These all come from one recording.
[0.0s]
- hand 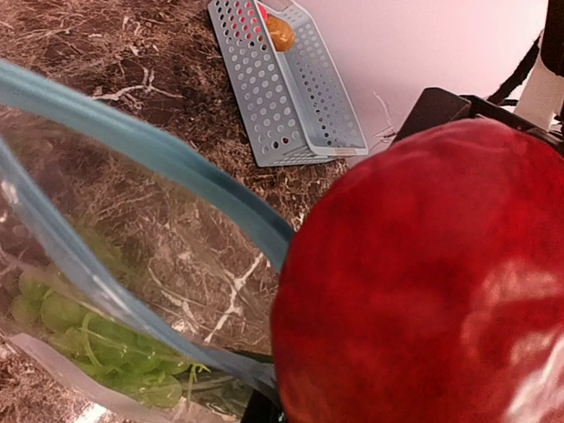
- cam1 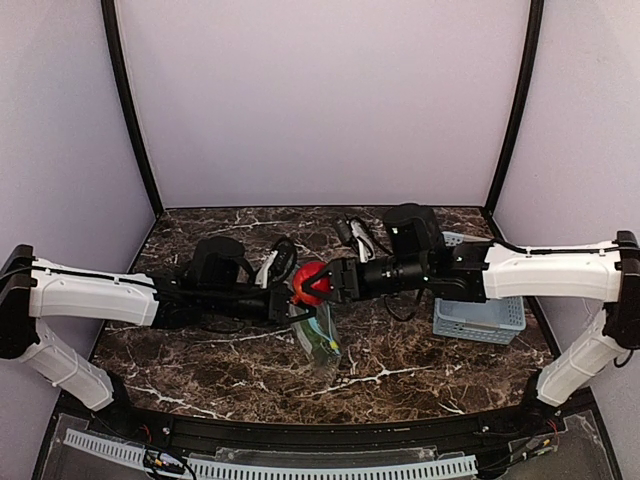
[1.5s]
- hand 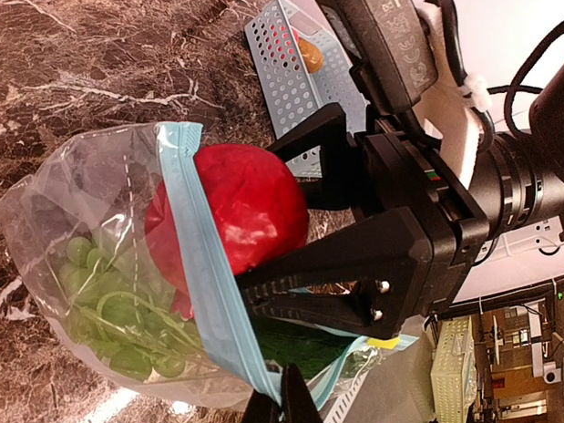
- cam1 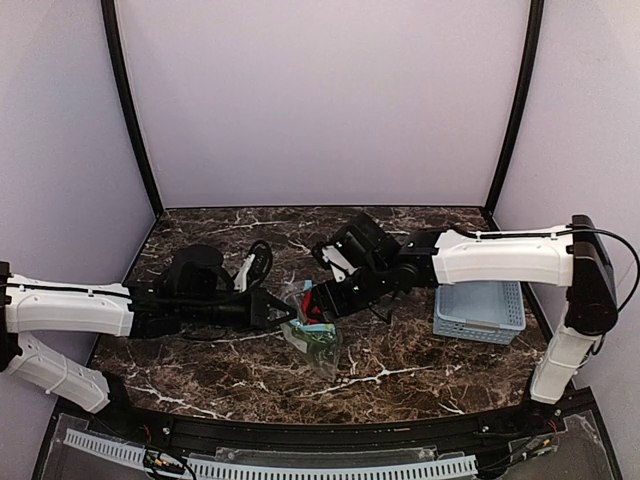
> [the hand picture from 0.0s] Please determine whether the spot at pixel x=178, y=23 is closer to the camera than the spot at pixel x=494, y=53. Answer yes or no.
yes
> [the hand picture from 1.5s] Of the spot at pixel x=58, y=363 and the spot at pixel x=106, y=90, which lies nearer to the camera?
spot at pixel x=58, y=363
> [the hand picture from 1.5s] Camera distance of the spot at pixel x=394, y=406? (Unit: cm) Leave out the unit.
48.4
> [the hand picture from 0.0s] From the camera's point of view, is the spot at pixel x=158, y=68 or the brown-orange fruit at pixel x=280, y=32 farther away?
brown-orange fruit at pixel x=280, y=32
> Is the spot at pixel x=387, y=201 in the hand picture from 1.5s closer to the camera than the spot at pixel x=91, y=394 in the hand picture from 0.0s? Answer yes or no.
yes
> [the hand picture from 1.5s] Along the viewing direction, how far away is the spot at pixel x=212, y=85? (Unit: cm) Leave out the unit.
35.6
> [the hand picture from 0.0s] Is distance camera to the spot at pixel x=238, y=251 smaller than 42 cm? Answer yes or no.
yes
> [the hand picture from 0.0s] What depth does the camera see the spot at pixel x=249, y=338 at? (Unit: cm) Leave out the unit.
29.5
